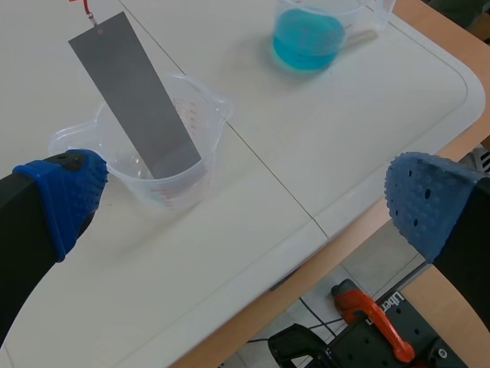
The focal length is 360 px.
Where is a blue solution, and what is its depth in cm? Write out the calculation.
Location: (308, 40)
Edge pixels: (274, 33), (341, 48)
Apparent size = √((341 - 274)² + (48 - 33)²) = 69 px
True size ≈ 7.2 cm
Distance from the camera = focal length · true size / apparent size = 360 · 7.2 / 69 = 37.6 cm
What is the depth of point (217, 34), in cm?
42.5
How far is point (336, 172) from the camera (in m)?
0.33
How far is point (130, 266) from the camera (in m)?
0.29
